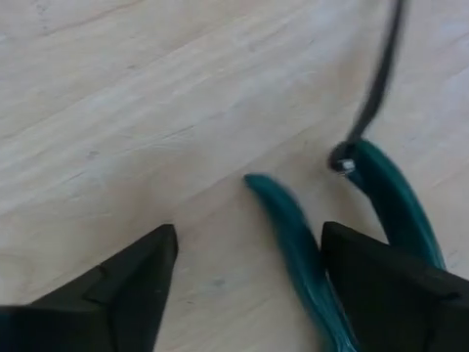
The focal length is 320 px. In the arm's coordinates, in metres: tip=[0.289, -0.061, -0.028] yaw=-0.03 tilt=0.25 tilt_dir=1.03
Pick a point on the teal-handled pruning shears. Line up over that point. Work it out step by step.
Teal-handled pruning shears: at (310, 255)
Spot straight below the gripper: (243, 234)
Gap right in the picture ≈ 0.015 m
Gap up in the picture ≈ -0.001 m
Picture right, in the arm's axes = (cos(yaw), sin(yaw)) = (cos(-0.03), sin(-0.03)) = (1.000, -0.030)
Picture up, in the arm's axes = (-sin(yaw), cos(yaw)) = (0.030, 1.000)
Move = gap right · picture right + gap up · picture up = 0.015 · (1.000, -0.030) + (-0.001) · (0.030, 1.000) = (0.015, -0.001) m
Target = tip + move = (0.289, -0.061) + (0.015, -0.001) = (0.304, -0.062) m
Distance to move = √(0.015² + (-0.001)²) = 0.015 m
Lined up before moving (within 0.02 m)? 0.015 < 0.02, so yes
